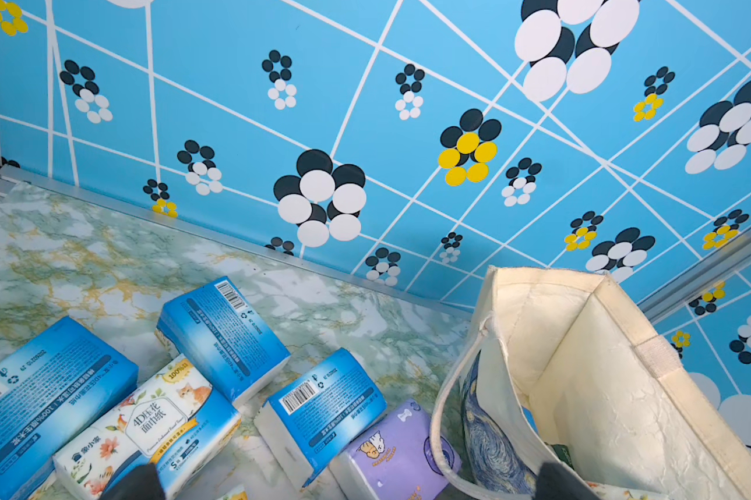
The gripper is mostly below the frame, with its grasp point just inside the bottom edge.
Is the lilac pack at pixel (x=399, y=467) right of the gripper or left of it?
right
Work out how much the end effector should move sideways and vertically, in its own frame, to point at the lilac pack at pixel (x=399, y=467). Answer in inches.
2.7 in right / 12.4 in down
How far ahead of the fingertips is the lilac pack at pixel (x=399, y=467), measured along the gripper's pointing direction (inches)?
about 9.6 in
